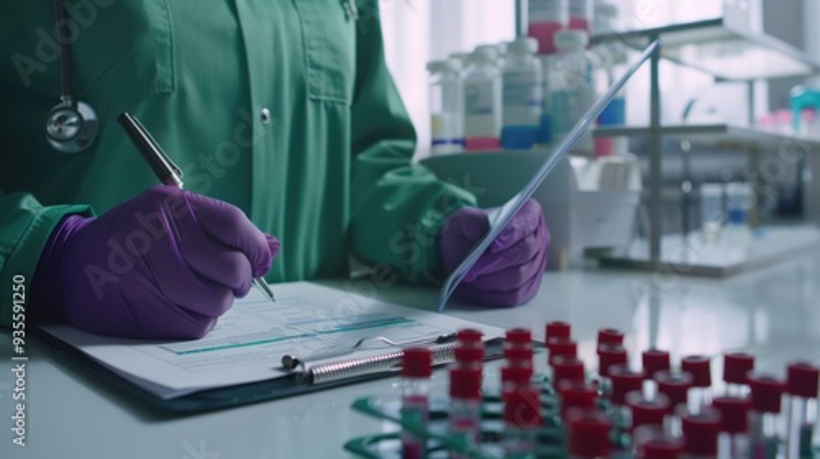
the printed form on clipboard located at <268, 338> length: 11.2 inches.
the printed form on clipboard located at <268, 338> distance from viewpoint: 28.7 inches.
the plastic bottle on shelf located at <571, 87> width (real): 2.0 inches.
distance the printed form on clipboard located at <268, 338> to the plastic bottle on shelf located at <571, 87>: 26.6 inches.
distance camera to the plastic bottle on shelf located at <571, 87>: 51.4 inches.
